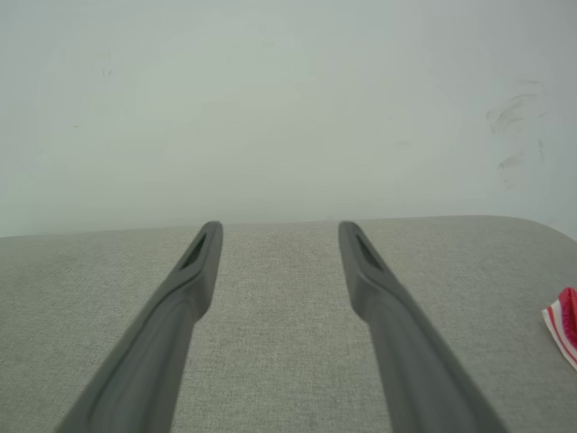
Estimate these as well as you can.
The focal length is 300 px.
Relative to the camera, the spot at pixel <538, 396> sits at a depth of 203 millimetres.
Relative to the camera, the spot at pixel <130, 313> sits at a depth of 296 millimetres.
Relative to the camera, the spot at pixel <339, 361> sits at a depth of 234 millimetres.
